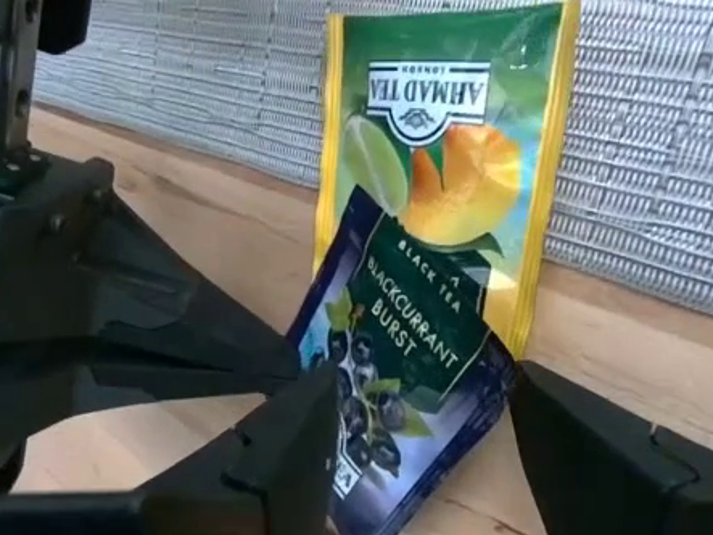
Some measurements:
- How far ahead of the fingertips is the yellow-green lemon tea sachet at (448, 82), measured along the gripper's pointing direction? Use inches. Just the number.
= 1.2
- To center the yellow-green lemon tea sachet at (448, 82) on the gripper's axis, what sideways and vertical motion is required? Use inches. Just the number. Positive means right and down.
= 0.2, -2.3
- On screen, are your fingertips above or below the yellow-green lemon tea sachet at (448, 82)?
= Below.
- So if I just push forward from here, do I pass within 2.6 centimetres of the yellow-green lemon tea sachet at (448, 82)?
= Nope.
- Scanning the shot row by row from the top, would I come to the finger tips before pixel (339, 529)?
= Yep.
